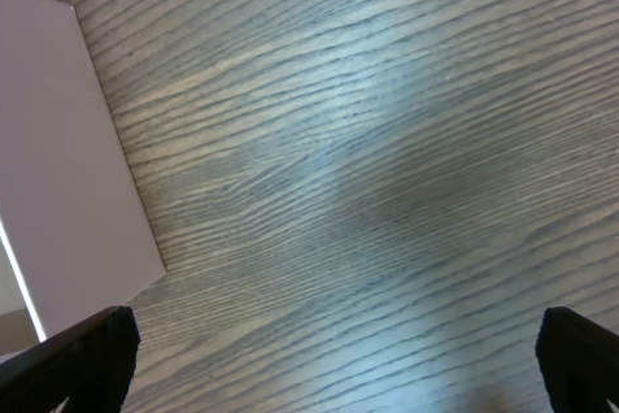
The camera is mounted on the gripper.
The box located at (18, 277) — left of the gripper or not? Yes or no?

Yes.

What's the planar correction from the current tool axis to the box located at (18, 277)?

Left by 0.136 metres, down by 0.043 metres.

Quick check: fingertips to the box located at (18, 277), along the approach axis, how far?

Around 0.074 metres.

